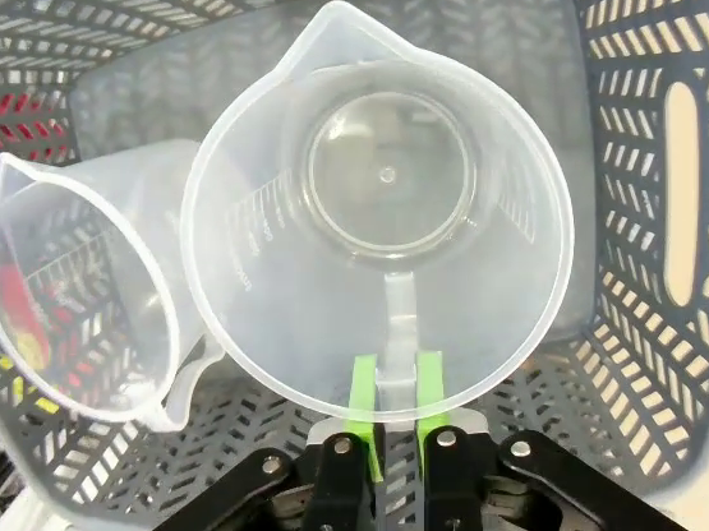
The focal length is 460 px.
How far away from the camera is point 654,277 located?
0.551 feet

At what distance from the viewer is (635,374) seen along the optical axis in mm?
188

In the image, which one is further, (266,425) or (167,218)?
(266,425)

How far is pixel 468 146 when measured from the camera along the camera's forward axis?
19.4 cm

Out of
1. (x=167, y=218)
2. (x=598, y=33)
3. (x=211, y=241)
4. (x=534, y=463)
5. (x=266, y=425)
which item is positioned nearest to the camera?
(x=534, y=463)

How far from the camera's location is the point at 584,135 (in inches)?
8.16

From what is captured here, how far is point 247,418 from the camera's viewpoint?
0.243 metres

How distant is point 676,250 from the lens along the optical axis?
14.8 centimetres

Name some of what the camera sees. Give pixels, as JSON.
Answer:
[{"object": "clear beaker", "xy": [381, 212]}, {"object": "grey mesh basket", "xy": [695, 188]}]

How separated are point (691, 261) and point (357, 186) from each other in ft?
0.480

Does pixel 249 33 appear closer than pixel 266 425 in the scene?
Yes

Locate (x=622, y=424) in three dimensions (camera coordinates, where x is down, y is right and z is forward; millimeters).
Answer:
(73, 122, 179)

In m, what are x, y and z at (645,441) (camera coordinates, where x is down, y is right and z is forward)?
(0.076, 0.126, 0.163)

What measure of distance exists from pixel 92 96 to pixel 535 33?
0.235m

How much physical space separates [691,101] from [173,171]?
19.1cm

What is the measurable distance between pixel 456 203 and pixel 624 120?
86 millimetres

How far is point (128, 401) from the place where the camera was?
0.159 meters

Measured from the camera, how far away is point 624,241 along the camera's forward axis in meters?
0.194
